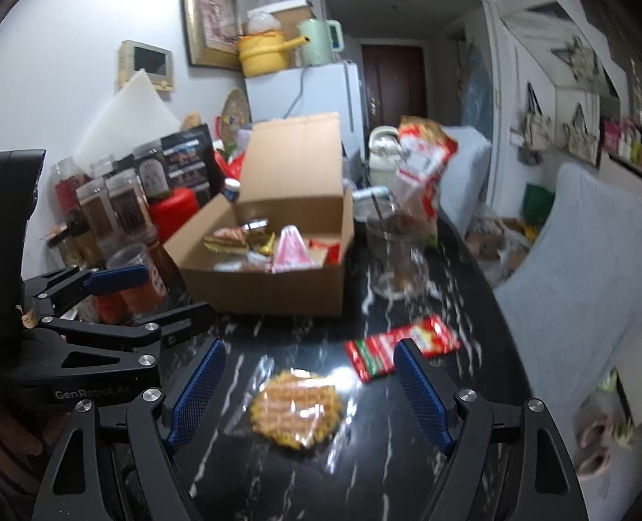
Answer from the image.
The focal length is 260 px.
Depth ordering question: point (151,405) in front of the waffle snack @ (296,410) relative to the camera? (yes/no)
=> yes
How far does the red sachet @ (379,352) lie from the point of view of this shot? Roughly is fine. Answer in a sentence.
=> From where the picture was taken, the red sachet @ (379,352) is about 29 centimeters away.
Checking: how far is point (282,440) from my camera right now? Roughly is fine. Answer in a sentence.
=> Point (282,440) has a depth from the camera of 20 centimeters.
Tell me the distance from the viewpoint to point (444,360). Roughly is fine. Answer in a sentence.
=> The camera sees point (444,360) at a depth of 27 centimeters.
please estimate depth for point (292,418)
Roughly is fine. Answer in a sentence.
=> Measured from the camera, point (292,418) is 21 centimeters away.
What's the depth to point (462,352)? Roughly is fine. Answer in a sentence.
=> Relative to the camera, point (462,352) sits at a depth of 28 centimeters.
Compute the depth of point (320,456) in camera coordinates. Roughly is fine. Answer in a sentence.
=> Looking through the camera, point (320,456) is about 20 centimeters away.
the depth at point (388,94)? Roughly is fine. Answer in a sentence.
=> From the lens, point (388,94) is about 315 centimeters away.
